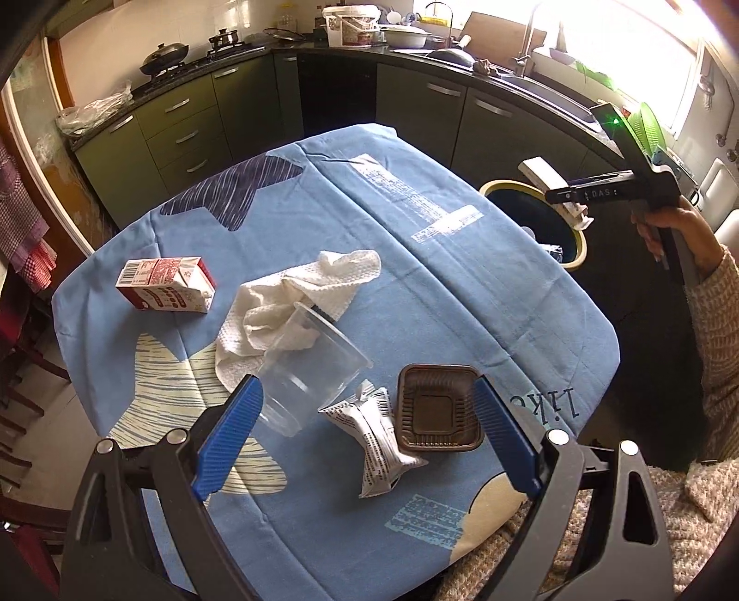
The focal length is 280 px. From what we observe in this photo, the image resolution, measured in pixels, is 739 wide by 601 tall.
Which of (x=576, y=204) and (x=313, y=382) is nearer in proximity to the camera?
(x=313, y=382)

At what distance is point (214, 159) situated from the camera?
1.44 meters

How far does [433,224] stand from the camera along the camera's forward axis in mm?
340

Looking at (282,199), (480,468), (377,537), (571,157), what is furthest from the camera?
(571,157)

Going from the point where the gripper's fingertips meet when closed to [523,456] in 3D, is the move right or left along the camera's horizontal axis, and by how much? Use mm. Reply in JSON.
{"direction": "right", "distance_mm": 48}

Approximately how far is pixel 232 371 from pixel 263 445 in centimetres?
7.5

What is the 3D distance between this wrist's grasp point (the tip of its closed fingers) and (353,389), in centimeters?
11.2

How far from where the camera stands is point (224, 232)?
329 millimetres

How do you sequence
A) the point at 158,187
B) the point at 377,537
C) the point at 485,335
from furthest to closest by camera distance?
the point at 158,187 > the point at 485,335 > the point at 377,537

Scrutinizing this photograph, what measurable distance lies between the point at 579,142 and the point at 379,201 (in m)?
0.62

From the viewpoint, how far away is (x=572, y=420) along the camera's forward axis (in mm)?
212

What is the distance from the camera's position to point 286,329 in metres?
0.23

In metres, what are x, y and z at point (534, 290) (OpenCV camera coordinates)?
(0.197, -0.014, 0.292)

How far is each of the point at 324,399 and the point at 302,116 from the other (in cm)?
168.6

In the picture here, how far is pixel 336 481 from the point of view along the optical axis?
0.19m

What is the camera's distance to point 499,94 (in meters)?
0.58

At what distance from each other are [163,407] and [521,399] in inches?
13.57

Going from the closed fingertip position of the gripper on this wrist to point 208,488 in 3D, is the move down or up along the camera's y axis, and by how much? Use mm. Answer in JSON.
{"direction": "down", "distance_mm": 21}

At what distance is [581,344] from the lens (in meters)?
0.26

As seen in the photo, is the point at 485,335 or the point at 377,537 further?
the point at 485,335

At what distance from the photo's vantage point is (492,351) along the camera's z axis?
25.3cm

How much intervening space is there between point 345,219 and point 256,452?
0.28m

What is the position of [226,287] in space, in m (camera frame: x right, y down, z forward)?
(-0.154, -0.017, 0.285)

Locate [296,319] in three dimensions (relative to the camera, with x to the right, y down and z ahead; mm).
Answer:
(-58, 14, 229)

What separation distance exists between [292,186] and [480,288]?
28.7cm

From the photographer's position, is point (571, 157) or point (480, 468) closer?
point (480, 468)

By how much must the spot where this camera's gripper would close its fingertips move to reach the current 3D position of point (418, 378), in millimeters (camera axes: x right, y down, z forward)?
(42, 27, 93)
